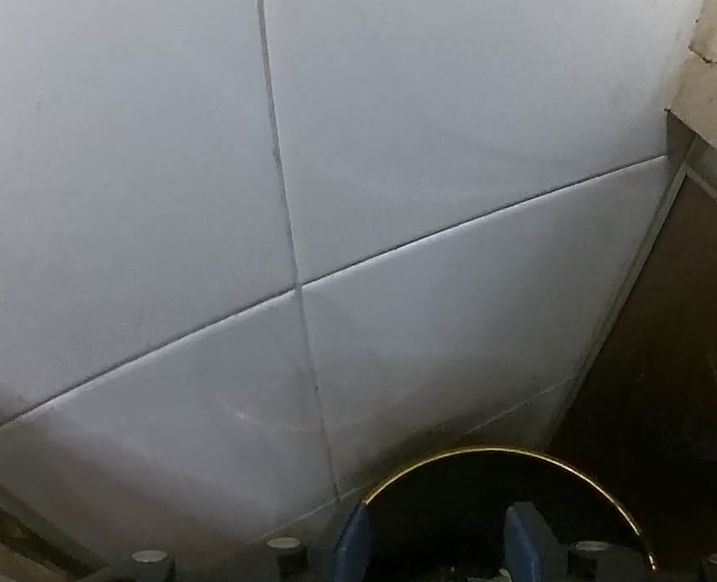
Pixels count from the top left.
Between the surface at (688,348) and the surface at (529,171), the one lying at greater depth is the surface at (688,348).
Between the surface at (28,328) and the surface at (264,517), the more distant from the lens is the surface at (264,517).
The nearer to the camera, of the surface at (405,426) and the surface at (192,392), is the surface at (192,392).
